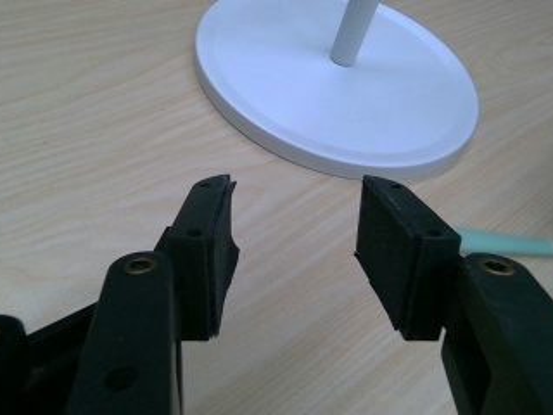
<question>From this vantage point, how far off is the surface at <26, 376>? Tell me briefly.</question>
<answer>The depth of the surface at <26, 376> is 0.06 metres.</answer>
<question>Can you tell me which is farther away, the surface at <180, 227> or the surface at <306, 134>? Use a full sentence.</question>
<answer>Comparing the surface at <180, 227> with the surface at <306, 134>, the object at greater depth is the surface at <306, 134>.</answer>
<question>Is the surface at <140, 40> farther from the camera than the surface at <37, 376>, or is it the other way around? Use a full sentence.</question>
<answer>Checking the surface at <140, 40> against the surface at <37, 376>, the farther from the camera turns out to be the surface at <140, 40>.</answer>
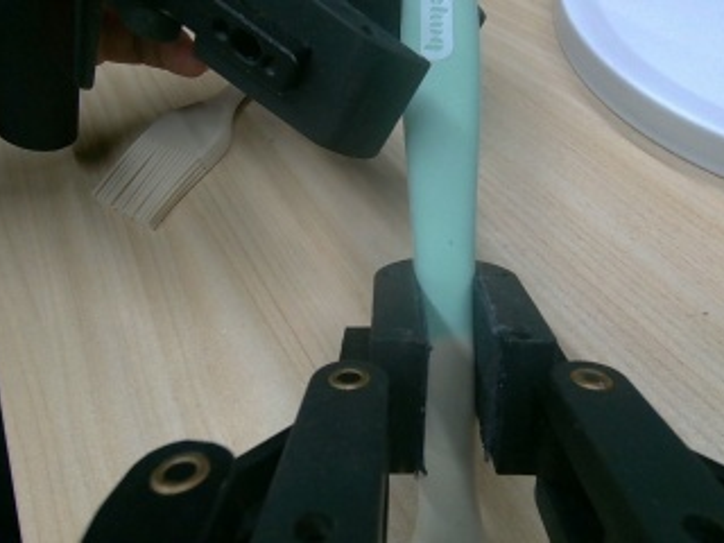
<question>From this vantage point, how far off is the surface at <290, 216>? Tell me briefly.</question>
<answer>The depth of the surface at <290, 216> is 0.16 metres.</answer>
<question>Can you tell me which is farther away, the surface at <541, 64> or the surface at <75, 440>? Use a full sentence.</question>
<answer>Comparing the surface at <541, 64> with the surface at <75, 440>, the object at greater depth is the surface at <541, 64>.</answer>
<question>Is the surface at <26, 354> farther from the camera than the surface at <109, 78>, or is it the other way around? Use a full sentence.</question>
<answer>Checking the surface at <26, 354> against the surface at <109, 78>, the farther from the camera turns out to be the surface at <109, 78>.</answer>
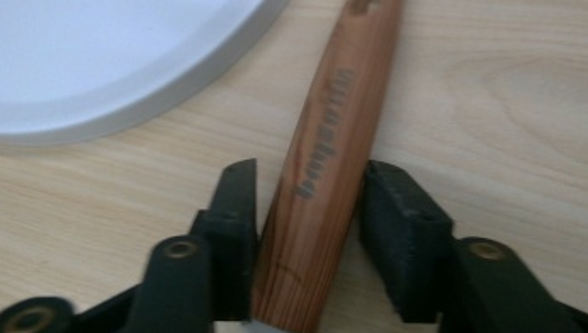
<question>From this vantage point, how far off is the surface at <418, 221>? Tell me briefly.</question>
<answer>The depth of the surface at <418, 221> is 0.07 metres.</answer>
<question>Can you tell me which is farther away, the surface at <323, 145> or the surface at <408, 14>? Use a full sentence.</question>
<answer>Comparing the surface at <323, 145> with the surface at <408, 14>, the object at greater depth is the surface at <408, 14>.</answer>
<question>Is the surface at <255, 274> farther from the camera than the surface at <33, 50>, or is it the other way around? Use a full sentence.</question>
<answer>Checking the surface at <255, 274> against the surface at <33, 50>, the farther from the camera turns out to be the surface at <33, 50>.</answer>
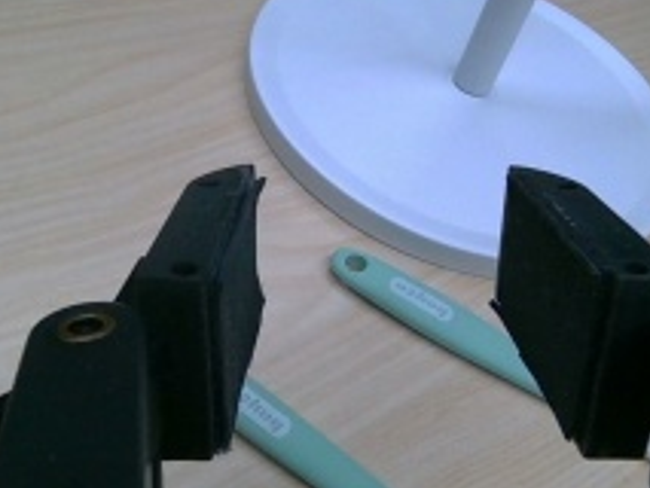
<question>From this vantage point, how far off is the surface at <288, 184>? Tell me briefly.</question>
<answer>The depth of the surface at <288, 184> is 0.26 metres.</answer>
<question>Can you tell me which is farther away, the surface at <47, 4> or the surface at <202, 312>? Use a full sentence.</question>
<answer>Comparing the surface at <47, 4> with the surface at <202, 312>, the object at greater depth is the surface at <47, 4>.</answer>
<question>Is the surface at <154, 343> farther from the camera than the surface at <355, 150>, or is it the other way around? Use a full sentence.</question>
<answer>Checking the surface at <154, 343> against the surface at <355, 150>, the farther from the camera turns out to be the surface at <355, 150>.</answer>
